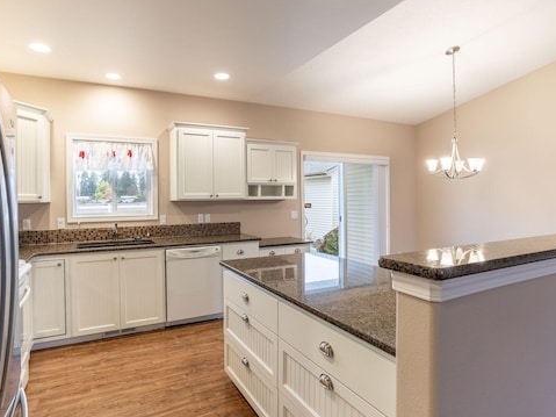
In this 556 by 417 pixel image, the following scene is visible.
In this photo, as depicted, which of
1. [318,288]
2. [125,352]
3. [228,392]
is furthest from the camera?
[125,352]

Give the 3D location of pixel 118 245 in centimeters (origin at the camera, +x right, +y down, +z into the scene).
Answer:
(-171, 40, 322)

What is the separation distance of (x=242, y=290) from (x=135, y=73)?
2.62 metres

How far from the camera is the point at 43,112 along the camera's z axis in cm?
293

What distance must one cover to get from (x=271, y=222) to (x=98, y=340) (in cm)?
257

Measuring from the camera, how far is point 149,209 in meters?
3.72

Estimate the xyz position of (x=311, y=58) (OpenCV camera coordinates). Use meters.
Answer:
(0.30, -1.44, 3.04)

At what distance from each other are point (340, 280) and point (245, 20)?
2.02 m

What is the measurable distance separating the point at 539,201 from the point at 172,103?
16.6 feet

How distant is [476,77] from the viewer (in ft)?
15.0

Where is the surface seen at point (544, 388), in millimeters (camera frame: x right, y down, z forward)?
(920, 626, 1220)

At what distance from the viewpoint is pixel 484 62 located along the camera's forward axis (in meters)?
4.19

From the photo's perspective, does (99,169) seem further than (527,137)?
No

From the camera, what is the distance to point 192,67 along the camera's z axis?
3140mm

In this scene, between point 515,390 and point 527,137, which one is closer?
point 515,390

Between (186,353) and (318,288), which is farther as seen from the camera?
(186,353)

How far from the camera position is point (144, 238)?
3642 millimetres

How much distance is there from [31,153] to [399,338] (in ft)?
11.4

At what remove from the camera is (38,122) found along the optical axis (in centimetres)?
289

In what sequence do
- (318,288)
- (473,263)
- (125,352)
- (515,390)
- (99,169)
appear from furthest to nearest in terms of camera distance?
(99,169), (125,352), (318,288), (515,390), (473,263)

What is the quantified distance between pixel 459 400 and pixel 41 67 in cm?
400

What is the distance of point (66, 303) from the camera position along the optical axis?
2826 mm

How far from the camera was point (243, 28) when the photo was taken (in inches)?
97.6
